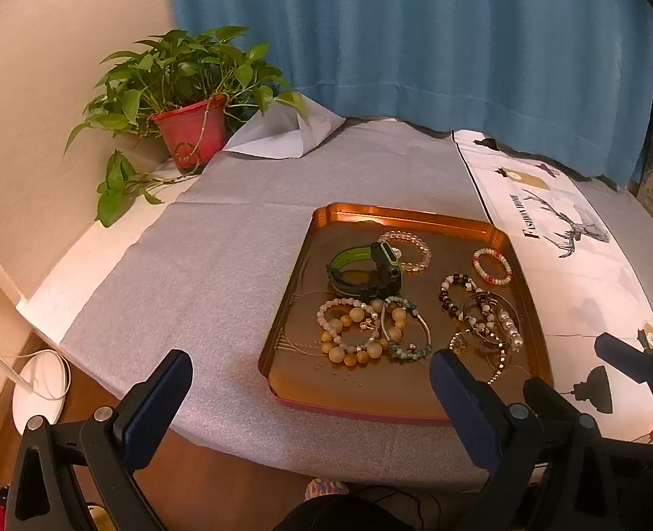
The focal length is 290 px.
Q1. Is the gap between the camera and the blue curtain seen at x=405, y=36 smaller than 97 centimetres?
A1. Yes.

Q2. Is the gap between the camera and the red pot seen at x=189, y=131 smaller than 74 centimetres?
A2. Yes.

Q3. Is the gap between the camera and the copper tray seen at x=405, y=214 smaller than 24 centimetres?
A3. No.

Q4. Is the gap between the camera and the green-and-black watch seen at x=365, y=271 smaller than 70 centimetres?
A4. Yes.

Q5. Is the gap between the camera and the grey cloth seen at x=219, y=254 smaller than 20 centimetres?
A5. No.

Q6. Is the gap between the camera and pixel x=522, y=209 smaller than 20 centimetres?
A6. No.

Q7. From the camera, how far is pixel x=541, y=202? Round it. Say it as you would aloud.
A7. Forty-one centimetres.

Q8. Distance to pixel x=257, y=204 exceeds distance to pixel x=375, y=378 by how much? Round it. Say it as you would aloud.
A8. Nineteen centimetres.

